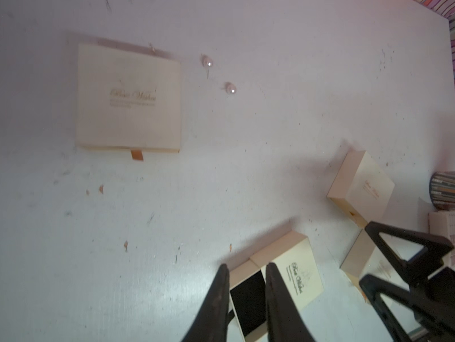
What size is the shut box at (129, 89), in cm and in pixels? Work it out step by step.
Physical span ≈ 9.2 cm
Edge pixels: (127, 148), (131, 52)
Apparent span = √((131 − 127)² + (148 − 52)²) = 96 px
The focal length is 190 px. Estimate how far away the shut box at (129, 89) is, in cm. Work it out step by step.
Distance from the camera = focal length × physical span / apparent span = 190 × 9.2 / 96 = 18.2 cm
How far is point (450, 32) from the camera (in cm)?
56.7
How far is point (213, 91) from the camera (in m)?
0.26
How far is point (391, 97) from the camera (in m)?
0.41
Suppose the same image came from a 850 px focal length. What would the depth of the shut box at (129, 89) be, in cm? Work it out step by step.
Distance from the camera = focal length × physical span / apparent span = 850 × 9.2 / 96 = 81.5 cm
